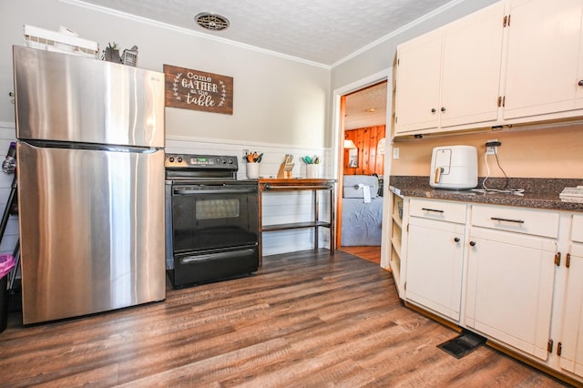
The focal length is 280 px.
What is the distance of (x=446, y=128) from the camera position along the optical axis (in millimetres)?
2162

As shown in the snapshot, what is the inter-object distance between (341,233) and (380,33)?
2.39 m

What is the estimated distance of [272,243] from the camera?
3506mm

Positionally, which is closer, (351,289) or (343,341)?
(343,341)

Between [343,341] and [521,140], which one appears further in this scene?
[521,140]

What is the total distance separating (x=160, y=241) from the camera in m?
2.10

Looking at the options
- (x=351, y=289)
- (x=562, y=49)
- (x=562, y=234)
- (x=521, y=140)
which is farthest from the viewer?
(x=351, y=289)

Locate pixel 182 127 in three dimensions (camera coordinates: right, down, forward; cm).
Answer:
(-111, -67, 291)

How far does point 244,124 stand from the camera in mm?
3252

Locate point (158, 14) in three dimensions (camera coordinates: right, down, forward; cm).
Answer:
(-121, -163, 258)

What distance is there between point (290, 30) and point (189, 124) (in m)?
1.39

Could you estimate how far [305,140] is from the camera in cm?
370

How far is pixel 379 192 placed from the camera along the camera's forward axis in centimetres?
438

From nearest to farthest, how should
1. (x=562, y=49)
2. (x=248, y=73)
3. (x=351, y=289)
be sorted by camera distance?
1. (x=562, y=49)
2. (x=351, y=289)
3. (x=248, y=73)

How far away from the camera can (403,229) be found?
213 centimetres

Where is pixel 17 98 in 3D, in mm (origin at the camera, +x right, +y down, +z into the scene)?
(-1598, -556, 1663)

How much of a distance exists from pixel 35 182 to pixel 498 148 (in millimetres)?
3119

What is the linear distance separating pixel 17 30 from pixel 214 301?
2.65 metres

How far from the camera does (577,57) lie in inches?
60.4

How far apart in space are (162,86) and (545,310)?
103 inches

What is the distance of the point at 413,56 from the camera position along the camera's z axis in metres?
2.35

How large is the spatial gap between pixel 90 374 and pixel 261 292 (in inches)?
48.2

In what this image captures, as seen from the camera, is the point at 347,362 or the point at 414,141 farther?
the point at 414,141
